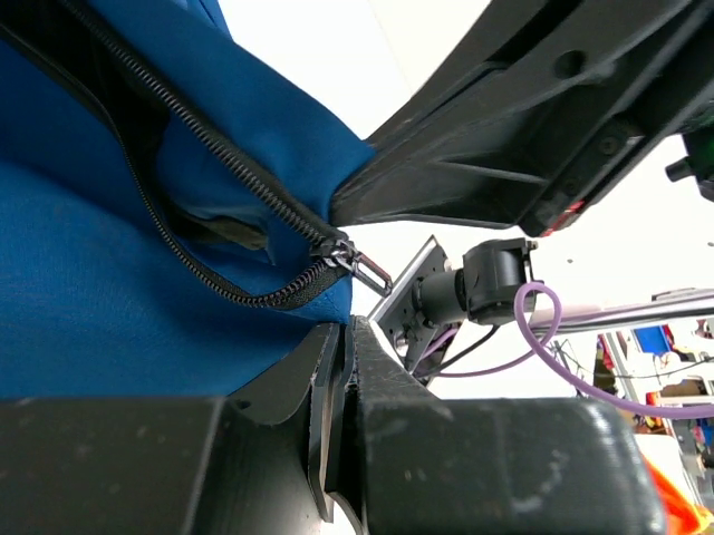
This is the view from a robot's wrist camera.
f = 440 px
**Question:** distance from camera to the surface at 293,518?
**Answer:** It's 7.0 cm away.

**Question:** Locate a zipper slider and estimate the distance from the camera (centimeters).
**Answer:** 338,256, 14.1 cm

